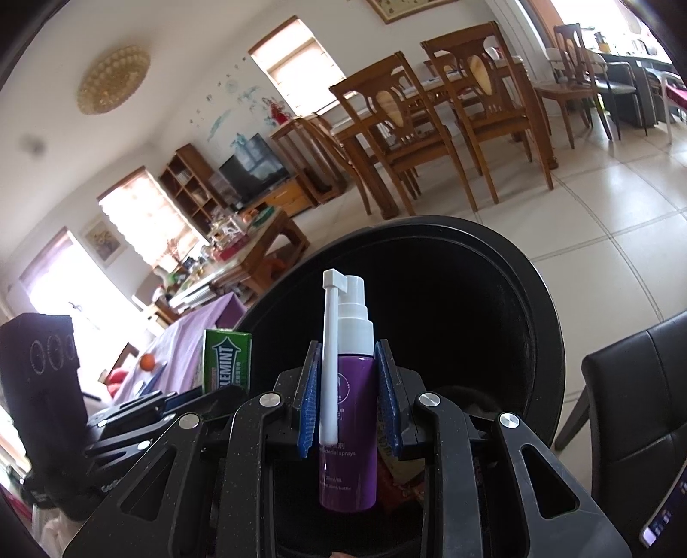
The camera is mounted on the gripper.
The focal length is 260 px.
<question>Point [425, 453] — depth?
a) 4.8 cm b) 6.8 cm</question>
<answer>b</answer>
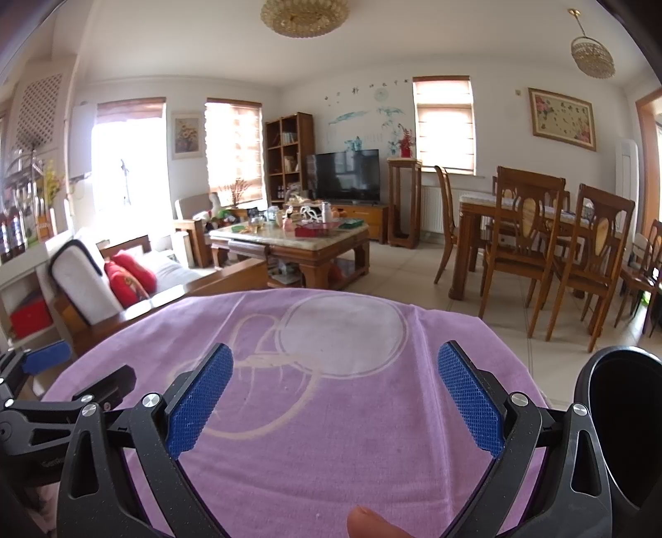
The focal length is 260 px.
<question>Point [260, 70] — depth?
a) 281.3 cm b) 483.1 cm</question>
<answer>a</answer>
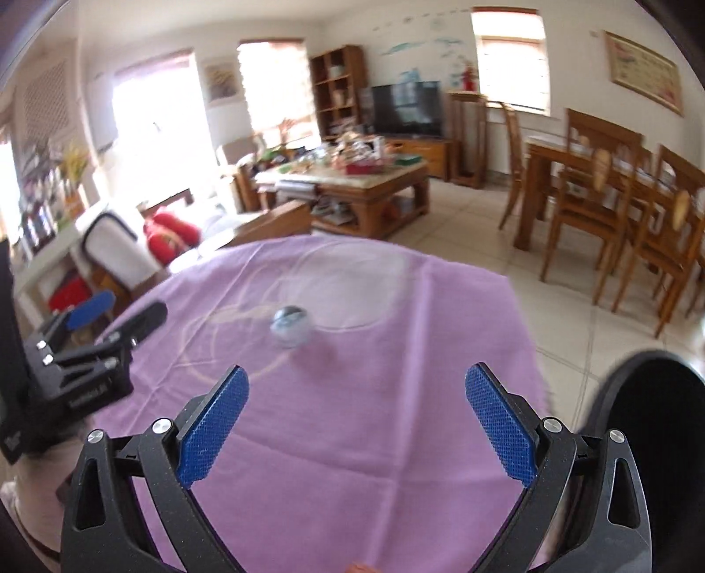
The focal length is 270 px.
<question>Point [340, 495] — depth?
a) 20.7 cm b) 13.8 cm c) 9.2 cm</question>
<answer>b</answer>
